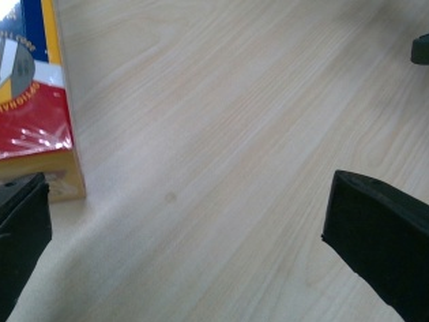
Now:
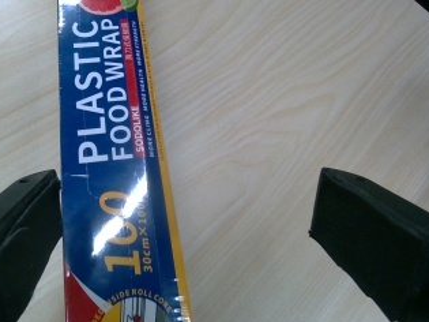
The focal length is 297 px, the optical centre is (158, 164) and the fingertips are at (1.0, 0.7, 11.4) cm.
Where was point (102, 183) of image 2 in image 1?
out of view
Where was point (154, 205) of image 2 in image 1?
out of view
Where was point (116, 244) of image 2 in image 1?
out of view
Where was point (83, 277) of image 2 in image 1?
out of view
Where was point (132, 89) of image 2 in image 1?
out of view
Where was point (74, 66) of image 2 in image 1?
out of view
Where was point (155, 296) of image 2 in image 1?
[17, 37]
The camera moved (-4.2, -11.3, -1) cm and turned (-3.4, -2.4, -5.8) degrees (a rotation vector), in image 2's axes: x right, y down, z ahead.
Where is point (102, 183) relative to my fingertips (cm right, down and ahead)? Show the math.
In image 1: out of view, so can't triangulate
Depth ≈ 13.3 cm
Right of the camera = (x - centre x) · depth / focal length = (102 - 158) · 13.3 / 297 = -2.5 cm
Down from the camera = (y - centre y) · depth / focal length = (183 - 164) · 13.3 / 297 = 0.9 cm
From the fingertips = (right, down, depth) - fingertips = (-2.5, 0.9, 13.3) - (1.0, 0.7, 11.4) = (-3.5, 0.2, 1.9) cm
Would the fingertips close on that exact spot? no
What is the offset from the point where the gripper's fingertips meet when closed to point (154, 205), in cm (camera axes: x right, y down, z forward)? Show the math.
In image 1: out of view, so can't triangulate
Depth ≈ 13.2 cm
Right of the camera = (x - centre x) · depth / focal length = (154 - 158) · 13.2 / 297 = -0.2 cm
Down from the camera = (y - centre y) · depth / focal length = (205 - 164) · 13.2 / 297 = 1.8 cm
From the fingertips = (right, down, depth) - fingertips = (-0.2, 1.8, 13.2) - (1.0, 0.7, 11.4) = (-1.2, 1.1, 1.8) cm
Would the fingertips close on that exact spot? maybe
